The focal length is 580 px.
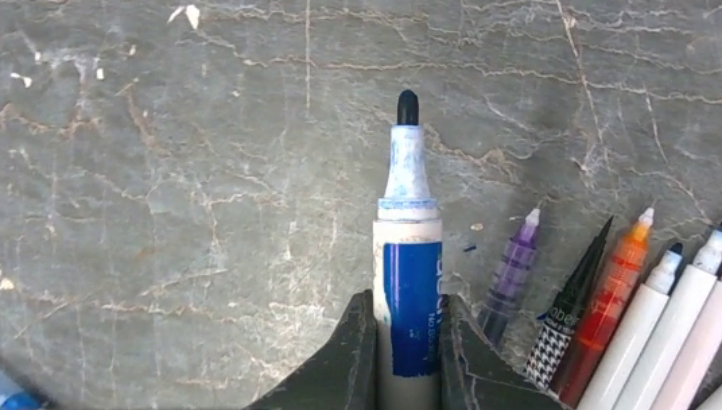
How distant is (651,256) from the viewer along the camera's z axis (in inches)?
6.66

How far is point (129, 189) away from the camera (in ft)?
0.73

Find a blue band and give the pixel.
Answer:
(407, 279)

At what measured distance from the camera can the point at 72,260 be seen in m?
0.23

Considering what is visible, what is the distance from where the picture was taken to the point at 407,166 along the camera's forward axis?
0.391 ft

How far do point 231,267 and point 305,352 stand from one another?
40mm

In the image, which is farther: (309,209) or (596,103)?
(309,209)

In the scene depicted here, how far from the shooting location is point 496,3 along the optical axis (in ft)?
0.60

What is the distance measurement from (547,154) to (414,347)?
9.0 centimetres

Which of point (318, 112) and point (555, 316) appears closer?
point (555, 316)

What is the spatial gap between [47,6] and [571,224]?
8.00 inches

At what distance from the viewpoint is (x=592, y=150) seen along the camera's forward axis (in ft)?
0.57

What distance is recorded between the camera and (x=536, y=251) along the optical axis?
0.587 ft

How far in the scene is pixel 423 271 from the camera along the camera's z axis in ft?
0.38

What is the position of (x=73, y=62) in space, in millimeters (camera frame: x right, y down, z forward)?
(-104, -52, 227)

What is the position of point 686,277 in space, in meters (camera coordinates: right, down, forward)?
(0.096, 0.021, 0.161)

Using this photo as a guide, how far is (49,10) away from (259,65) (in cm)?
8.6
